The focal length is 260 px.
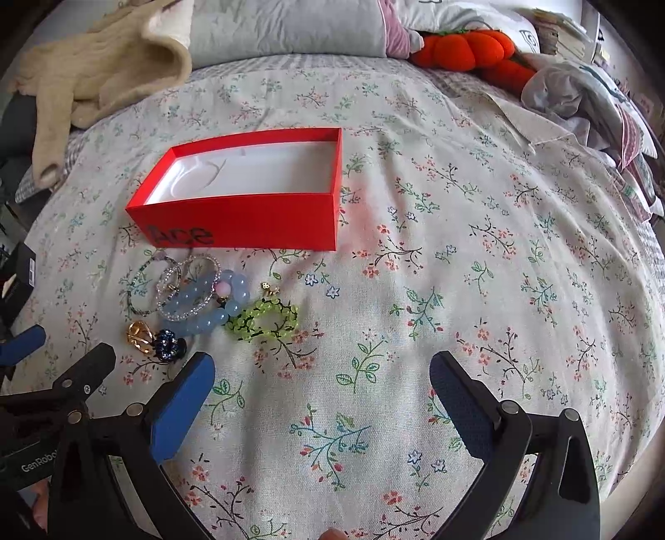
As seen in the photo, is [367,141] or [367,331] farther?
[367,141]

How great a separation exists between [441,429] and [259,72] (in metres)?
0.579

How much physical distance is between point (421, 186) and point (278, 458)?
0.856 ft

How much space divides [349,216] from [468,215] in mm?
119

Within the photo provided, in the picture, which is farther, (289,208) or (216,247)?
(216,247)

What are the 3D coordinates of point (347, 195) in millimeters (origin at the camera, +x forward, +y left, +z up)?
(229, -21, 80)

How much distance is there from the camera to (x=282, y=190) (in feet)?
0.593

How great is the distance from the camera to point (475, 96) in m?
0.342

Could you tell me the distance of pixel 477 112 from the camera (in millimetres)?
335

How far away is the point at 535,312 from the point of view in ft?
0.531

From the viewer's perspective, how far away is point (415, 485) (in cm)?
11.0

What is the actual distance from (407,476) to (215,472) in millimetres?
115

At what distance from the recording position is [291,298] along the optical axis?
0.178m

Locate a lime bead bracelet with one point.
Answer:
[266, 318]

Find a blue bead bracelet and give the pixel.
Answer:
(208,322)

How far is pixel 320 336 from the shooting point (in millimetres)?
161

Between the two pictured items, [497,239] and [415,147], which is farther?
[415,147]

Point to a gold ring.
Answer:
[139, 335]

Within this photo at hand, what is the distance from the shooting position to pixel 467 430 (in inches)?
2.63

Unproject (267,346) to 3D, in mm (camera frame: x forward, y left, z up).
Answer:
(159, 38, -42)
